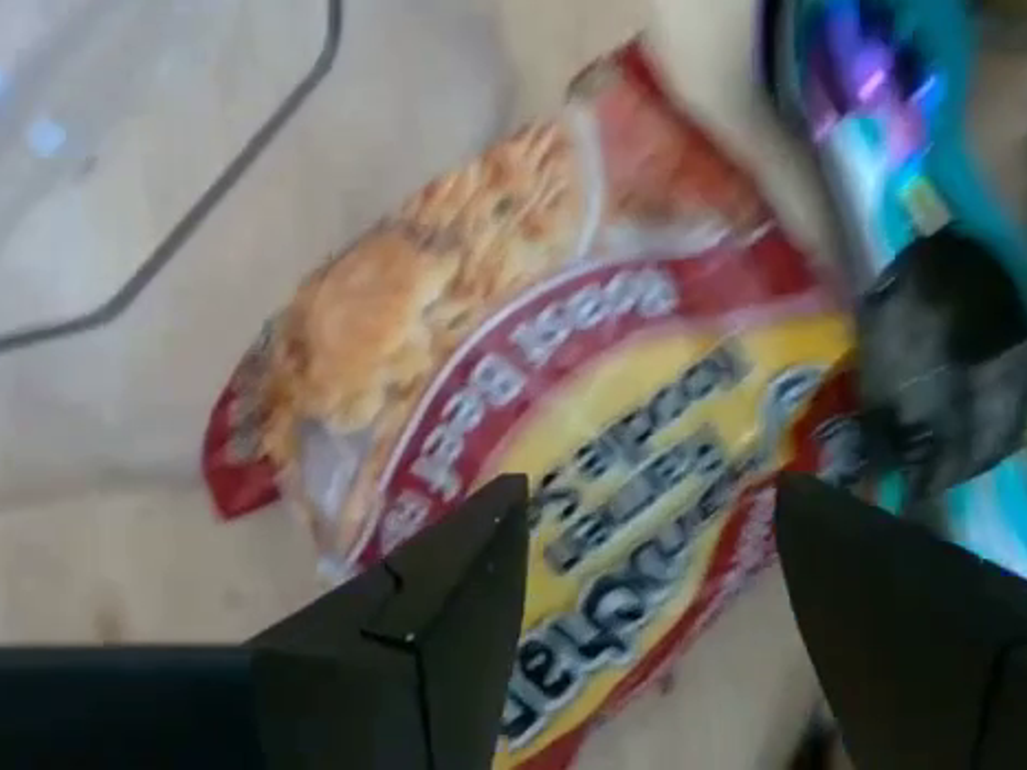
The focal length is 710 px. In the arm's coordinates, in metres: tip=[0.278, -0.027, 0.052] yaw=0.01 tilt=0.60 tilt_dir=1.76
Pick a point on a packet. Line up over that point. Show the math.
Packet: pixel (575, 328)
Where the gripper would land: (654, 508)
Error right in the picture: about -0.015 m
Error up in the picture: about 0.034 m
Picture right, in the arm's axes = (cos(yaw), sin(yaw)) = (cos(0.01), sin(0.01)) = (1.000, 0.010)
Picture up, in the arm's axes = (-sin(yaw), cos(yaw)) = (-0.010, 1.000)
Move = error right * picture right + error up * picture up = -0.015 * (1.000, 0.010) + 0.034 * (-0.010, 1.000) = (-0.015, 0.034) m
New position = tip + move = (0.278, -0.027) + (-0.015, 0.034) = (0.263, 0.007) m
Distance to move = sqrt((-0.015)^2 + 0.034^2) = 0.037 m
Lined up before the move (within 0.02 m)? 0.037 >= 0.02, so no
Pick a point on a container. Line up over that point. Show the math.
Container: pixel (150, 135)
Where the gripper would land: (654, 508)
Error right in the picture: about -0.139 m
Error up in the picture: about 0.104 m
Picture right, in the arm's axes = (cos(yaw), sin(yaw)) = (cos(0.01), sin(0.01)) = (1.000, 0.010)
Picture up, in the arm's axes = (-sin(yaw), cos(yaw)) = (-0.010, 1.000)
Move = error right * picture right + error up * picture up = -0.139 * (1.000, 0.010) + 0.104 * (-0.010, 1.000) = (-0.140, 0.103) m
New position = tip + move = (0.278, -0.027) + (-0.140, 0.103) = (0.138, 0.076) m
Distance to move = sqrt((-0.140)^2 + 0.103^2) = 0.174 m
Lined up before the move (within 0.02 m)? 0.174 >= 0.02, so no
